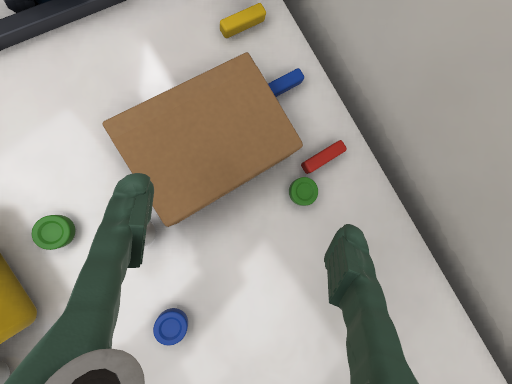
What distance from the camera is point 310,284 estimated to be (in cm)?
25.4

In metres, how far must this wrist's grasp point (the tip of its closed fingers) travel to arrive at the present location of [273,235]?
0.123

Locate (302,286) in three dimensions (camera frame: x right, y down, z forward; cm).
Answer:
(5.0, 10.1, 25.3)

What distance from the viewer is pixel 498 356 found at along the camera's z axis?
30.7cm

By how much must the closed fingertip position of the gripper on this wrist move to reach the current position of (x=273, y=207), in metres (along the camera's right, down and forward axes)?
(0.024, 0.000, 0.119)

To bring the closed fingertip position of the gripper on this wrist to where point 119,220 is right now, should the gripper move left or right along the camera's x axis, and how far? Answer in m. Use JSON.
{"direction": "left", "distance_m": 0.047}

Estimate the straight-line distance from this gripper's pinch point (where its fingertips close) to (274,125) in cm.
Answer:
11.1

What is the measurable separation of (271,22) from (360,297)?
0.291 metres

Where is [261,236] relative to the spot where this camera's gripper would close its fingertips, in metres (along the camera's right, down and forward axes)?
(0.011, 0.030, 0.115)

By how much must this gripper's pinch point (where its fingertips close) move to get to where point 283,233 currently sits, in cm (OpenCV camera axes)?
(3.5, 2.8, 11.9)

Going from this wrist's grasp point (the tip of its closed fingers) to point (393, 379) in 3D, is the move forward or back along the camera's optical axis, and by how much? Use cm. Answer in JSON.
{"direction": "back", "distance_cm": 7.0}

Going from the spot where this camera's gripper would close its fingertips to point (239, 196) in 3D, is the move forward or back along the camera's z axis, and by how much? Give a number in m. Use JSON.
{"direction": "forward", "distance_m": 0.114}

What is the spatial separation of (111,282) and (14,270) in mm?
229

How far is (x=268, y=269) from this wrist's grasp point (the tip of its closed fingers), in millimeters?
132

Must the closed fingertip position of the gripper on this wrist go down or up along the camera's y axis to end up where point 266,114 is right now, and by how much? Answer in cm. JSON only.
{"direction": "up", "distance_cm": 8.6}

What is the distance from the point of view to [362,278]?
0.101 m

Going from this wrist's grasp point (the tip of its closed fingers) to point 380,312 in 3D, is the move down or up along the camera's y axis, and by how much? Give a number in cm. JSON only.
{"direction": "down", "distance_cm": 2.8}

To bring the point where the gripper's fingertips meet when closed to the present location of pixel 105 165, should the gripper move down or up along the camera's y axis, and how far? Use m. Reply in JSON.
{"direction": "up", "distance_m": 0.042}

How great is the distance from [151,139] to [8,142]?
0.142 m

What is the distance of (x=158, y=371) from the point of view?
0.736ft
